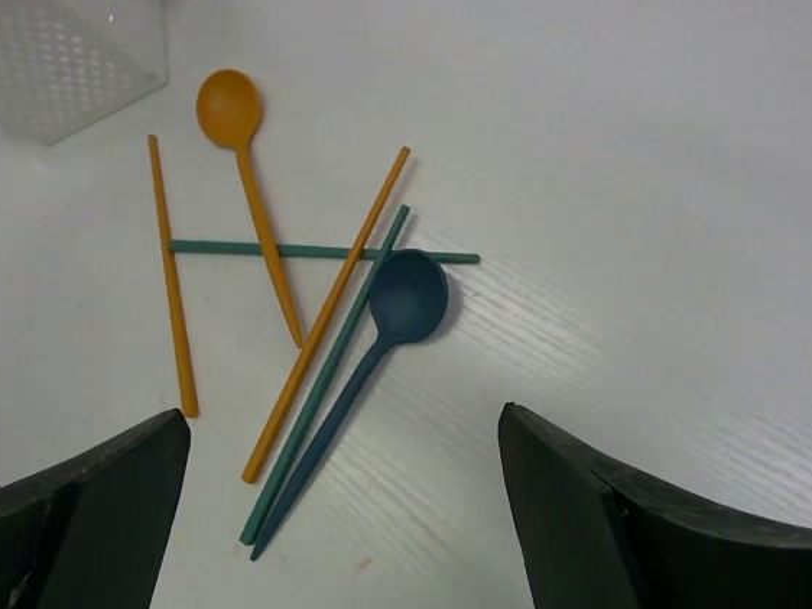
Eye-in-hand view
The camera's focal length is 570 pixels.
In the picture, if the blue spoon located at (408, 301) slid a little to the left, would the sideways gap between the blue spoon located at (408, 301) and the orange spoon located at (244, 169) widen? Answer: no
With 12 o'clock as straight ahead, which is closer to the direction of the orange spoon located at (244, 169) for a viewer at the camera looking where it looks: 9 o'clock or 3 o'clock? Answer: 9 o'clock
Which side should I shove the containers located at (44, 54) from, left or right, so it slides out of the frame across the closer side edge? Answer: right
